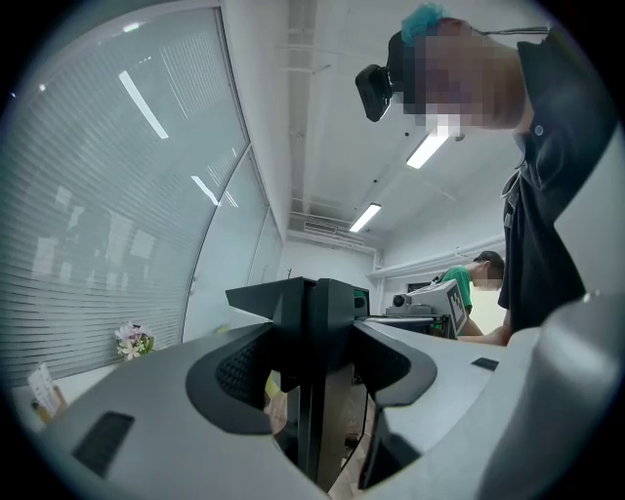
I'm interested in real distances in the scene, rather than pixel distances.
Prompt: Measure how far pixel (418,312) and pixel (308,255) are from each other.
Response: Approx. 13.5 ft

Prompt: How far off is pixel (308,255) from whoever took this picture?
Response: Approx. 13.9 ft

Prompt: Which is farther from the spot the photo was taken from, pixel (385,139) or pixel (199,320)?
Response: Pixel (385,139)

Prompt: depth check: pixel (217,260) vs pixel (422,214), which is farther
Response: Pixel (422,214)

